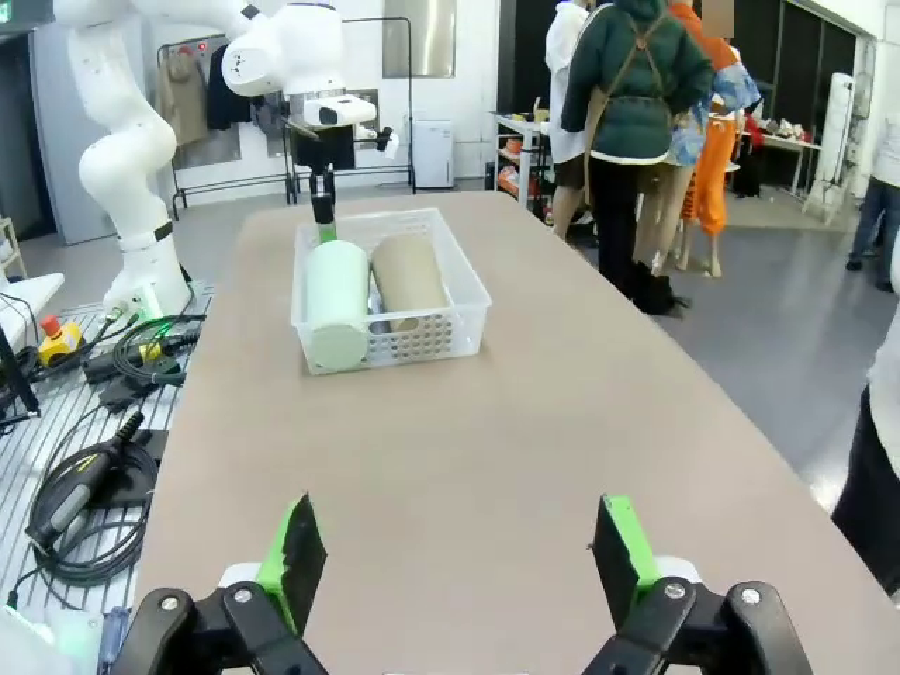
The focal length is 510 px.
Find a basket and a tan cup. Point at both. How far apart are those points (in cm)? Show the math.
Basket: at (447, 331), depth ≈ 55.2 cm
Tan cup: at (404, 263), depth ≈ 58.8 cm
Offset across the image ≈ 9.6 cm
Depth offset = 58.8 - 55.2 = 3.6 cm
Total distance = sqrt(offset across the image^2 + depth offset^2) = sqrt(9.6^2 + 3.6^2) = 10.3 cm
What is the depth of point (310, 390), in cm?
53.1
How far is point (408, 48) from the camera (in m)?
3.41
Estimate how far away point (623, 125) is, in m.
1.76
